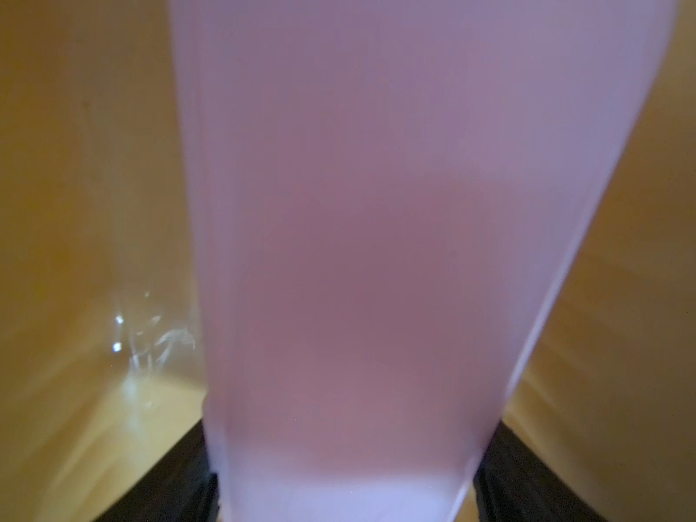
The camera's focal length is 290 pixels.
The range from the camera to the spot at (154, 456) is 10 centimetres.
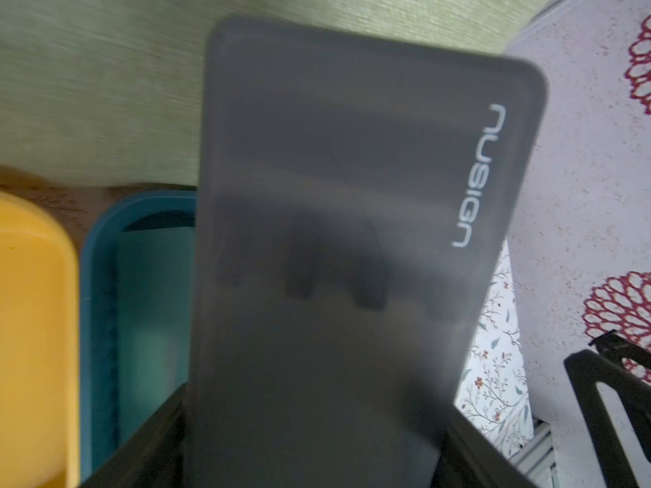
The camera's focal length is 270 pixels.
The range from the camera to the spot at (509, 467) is 7 centimetres.
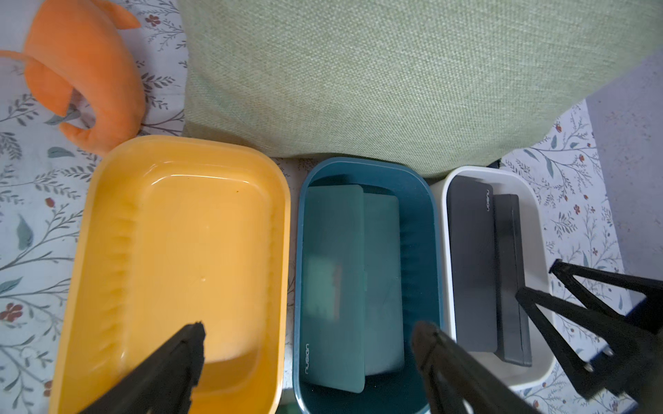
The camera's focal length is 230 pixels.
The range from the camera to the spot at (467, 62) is 15 centimetres.
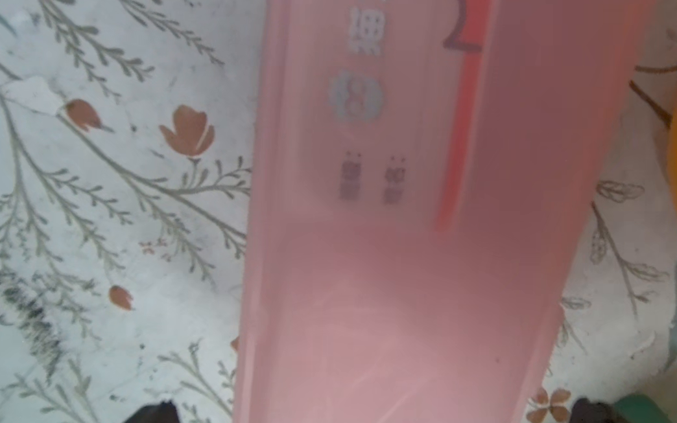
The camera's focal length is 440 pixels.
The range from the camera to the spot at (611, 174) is 10 centimetres.
